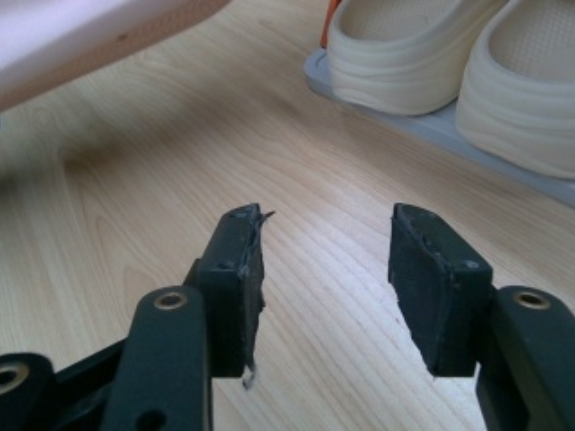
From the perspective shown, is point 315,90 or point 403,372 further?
point 315,90

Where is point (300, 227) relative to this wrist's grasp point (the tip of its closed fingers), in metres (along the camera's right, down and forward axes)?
(-0.003, -0.002, 0.116)

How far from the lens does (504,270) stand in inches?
7.08

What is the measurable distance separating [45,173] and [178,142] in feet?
0.419

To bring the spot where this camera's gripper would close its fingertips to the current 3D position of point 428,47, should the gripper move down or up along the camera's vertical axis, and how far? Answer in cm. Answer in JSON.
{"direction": "up", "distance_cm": 9.5}

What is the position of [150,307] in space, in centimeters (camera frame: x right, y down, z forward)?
(-2.4, 1.6, 7.0)

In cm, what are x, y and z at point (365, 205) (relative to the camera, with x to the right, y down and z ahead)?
(4.5, -0.6, 22.3)

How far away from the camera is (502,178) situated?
0.680 ft

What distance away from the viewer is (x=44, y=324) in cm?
24.2

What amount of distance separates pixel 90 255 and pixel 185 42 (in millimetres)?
248

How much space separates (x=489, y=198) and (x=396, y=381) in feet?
0.351

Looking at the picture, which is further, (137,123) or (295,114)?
(137,123)

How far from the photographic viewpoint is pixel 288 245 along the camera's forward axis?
22.3cm

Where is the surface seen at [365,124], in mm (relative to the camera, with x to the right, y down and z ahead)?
(52, -61, 260)

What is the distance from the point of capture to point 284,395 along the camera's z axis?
0.177 metres

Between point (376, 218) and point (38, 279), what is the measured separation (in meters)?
0.228

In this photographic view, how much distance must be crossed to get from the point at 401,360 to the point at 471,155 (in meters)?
0.120

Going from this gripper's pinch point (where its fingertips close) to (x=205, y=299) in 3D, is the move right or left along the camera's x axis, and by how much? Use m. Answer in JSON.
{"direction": "left", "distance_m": 0.027}

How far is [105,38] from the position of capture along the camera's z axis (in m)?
0.207

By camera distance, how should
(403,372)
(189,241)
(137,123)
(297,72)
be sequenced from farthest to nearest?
(137,123), (297,72), (189,241), (403,372)

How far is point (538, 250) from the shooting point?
180 mm

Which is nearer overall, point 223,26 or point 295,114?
point 295,114

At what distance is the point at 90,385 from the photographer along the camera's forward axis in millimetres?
65

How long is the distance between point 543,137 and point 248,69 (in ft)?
0.802

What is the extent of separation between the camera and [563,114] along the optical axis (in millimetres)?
156

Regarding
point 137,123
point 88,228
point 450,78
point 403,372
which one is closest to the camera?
point 403,372

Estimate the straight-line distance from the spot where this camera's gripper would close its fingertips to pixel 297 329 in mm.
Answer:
94
